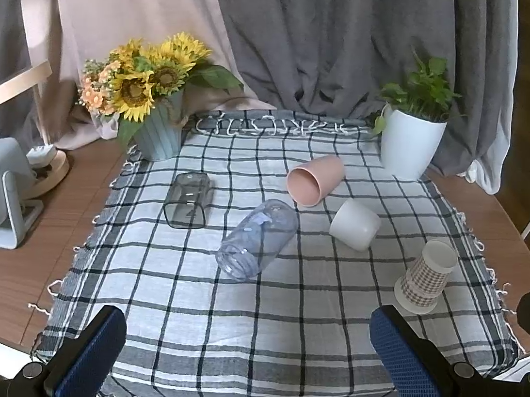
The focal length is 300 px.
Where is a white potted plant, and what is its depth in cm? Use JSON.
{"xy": [411, 122], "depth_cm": 48.6}
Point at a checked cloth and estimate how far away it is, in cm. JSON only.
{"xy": [279, 343], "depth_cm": 34.5}
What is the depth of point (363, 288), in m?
0.398
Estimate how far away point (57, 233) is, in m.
0.494
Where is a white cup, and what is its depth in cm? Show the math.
Pixel: (354, 225)
Edge pixels: (344, 243), (366, 207)
Apparent size = sqrt((366 - 344)^2 + (243 - 207)^2) = 42 px
Actual size: about 6.4 cm
Distance = focal length * actual size / apparent size = 300 * 6.4 / 42 = 45.7 cm
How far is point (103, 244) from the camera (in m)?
0.467
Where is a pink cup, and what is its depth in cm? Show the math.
Pixel: (317, 177)
Edge pixels: (306, 163), (326, 195)
Apparent size = sqrt((326 - 306)^2 + (195 - 163)^2) = 38 px
Actual size: about 6.4 cm
Distance = focal length * actual size / apparent size = 300 * 6.4 / 38 = 50.5 cm
